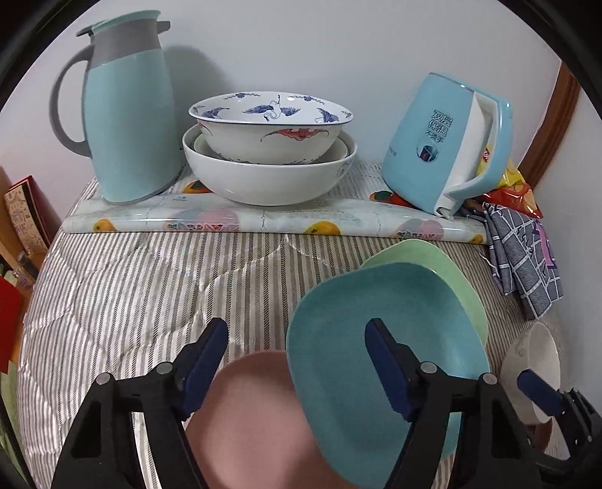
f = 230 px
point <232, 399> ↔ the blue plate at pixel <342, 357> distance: 7.8 cm
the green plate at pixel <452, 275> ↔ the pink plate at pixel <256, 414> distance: 22.7 cm
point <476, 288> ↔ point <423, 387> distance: 25.6 cm
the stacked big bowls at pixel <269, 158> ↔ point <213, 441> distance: 22.5 cm
